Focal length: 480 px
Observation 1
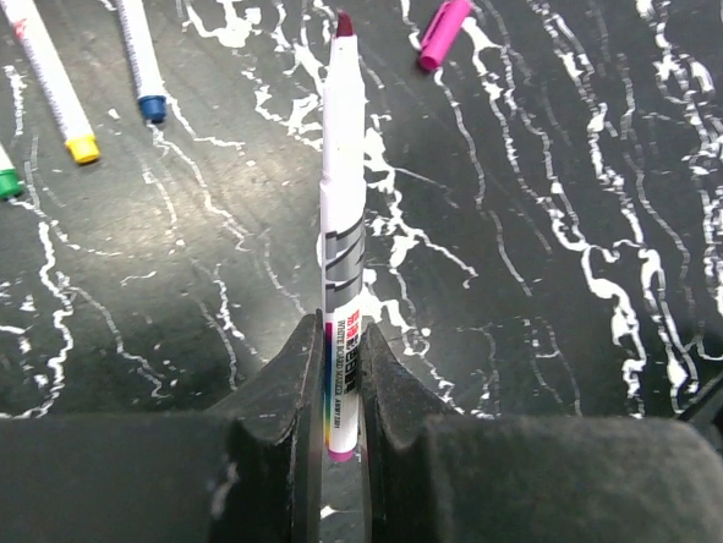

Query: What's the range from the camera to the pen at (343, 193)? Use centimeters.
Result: 9.9
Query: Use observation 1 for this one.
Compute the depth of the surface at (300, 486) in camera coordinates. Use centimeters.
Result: 7.8
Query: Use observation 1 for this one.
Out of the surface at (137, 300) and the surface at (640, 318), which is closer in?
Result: surface at (137, 300)
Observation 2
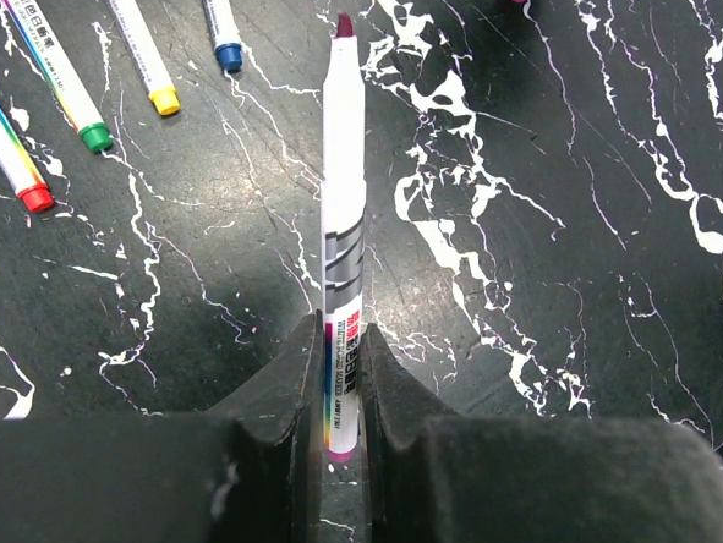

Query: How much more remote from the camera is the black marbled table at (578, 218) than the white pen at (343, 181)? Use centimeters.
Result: 14.8
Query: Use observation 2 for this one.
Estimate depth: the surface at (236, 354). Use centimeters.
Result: 20.5
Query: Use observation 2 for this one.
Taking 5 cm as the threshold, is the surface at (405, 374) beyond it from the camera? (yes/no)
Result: yes
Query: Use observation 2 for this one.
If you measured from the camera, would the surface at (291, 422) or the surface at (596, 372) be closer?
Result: surface at (291, 422)
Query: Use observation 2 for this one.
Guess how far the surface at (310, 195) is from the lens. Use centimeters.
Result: 21.1
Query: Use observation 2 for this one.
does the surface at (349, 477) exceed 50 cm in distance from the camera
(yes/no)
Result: no
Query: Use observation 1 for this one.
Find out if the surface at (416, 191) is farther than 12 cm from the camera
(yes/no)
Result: yes
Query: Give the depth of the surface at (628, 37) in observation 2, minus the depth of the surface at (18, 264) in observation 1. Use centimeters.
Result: 7.3
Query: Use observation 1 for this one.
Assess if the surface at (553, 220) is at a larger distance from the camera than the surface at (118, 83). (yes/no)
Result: yes
